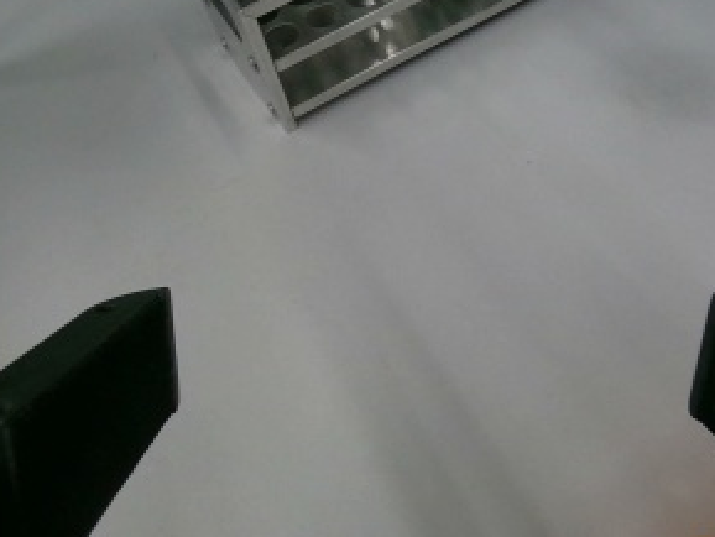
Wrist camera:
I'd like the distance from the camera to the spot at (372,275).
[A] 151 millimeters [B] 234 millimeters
B
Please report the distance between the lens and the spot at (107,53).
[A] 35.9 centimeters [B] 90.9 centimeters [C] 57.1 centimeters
A
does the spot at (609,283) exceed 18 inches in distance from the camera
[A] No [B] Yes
A
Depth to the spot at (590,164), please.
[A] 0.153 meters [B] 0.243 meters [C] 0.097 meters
B
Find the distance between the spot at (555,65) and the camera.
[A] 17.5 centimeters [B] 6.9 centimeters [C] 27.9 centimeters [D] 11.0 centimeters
C
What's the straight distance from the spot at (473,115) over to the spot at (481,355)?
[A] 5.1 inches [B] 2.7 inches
A
